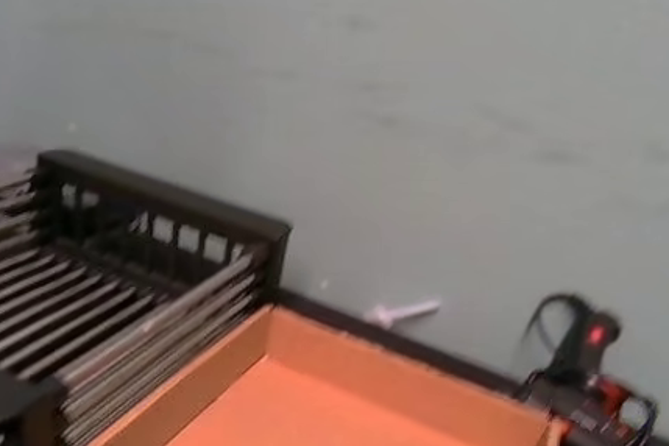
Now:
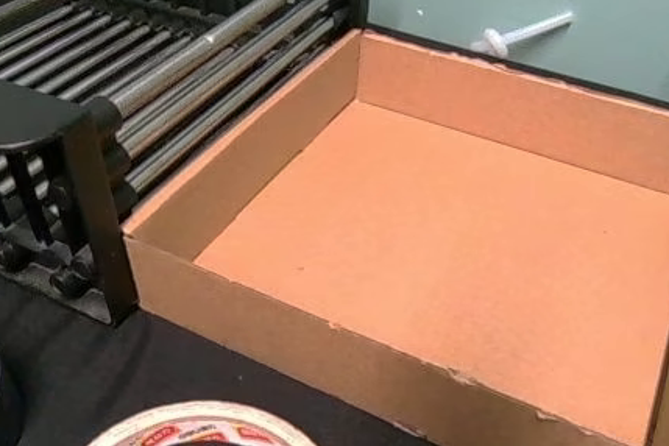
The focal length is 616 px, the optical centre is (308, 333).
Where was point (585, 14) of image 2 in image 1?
[450, 304]
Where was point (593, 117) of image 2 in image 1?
[447, 395]
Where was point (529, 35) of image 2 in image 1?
[408, 314]
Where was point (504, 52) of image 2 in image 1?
[388, 324]
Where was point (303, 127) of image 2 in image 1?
[217, 382]
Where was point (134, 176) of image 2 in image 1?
[70, 431]
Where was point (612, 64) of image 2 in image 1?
[470, 344]
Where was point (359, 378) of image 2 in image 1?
out of view
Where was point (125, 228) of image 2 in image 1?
out of view
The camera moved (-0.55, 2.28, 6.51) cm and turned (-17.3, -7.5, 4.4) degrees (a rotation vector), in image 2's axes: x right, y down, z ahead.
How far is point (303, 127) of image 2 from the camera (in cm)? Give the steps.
Match in image 1: (217, 382)
Lens distortion: small
Corrected for the turn = (217, 382) rotated by (17.3, 7.5, -4.4) degrees = (295, 198)
Disparity in y = 198 − 127 = 71 px
Pixels from centre = 198 − 333 = -135 px
Depth = (focal length × move down − pixels from centre × move ahead) ÷ disparity = (616 × 2.28 − (-135) × 6.51) ÷ 71 = (1404.48 − (-878.85)) ÷ 71 = 2283.33 ÷ 71 = 32.2 cm
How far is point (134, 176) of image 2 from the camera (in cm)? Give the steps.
Match in image 1: (70, 431)
Lens distortion: small
Corrected for the turn = (70, 431) rotated by (17.3, 7.5, -4.4) degrees = (161, 258)
Disparity in y = 258 − 176 = 82 px
Pixels from centre = 258 − 333 = -75 px
Depth = (focal length × move down − pixels from centre × move ahead) ÷ disparity = (616 × 2.28 − (-75) × 6.51) ÷ 82 = (1404.48 − (-488.25)) ÷ 82 = 1892.73 ÷ 82 = 23.1 cm
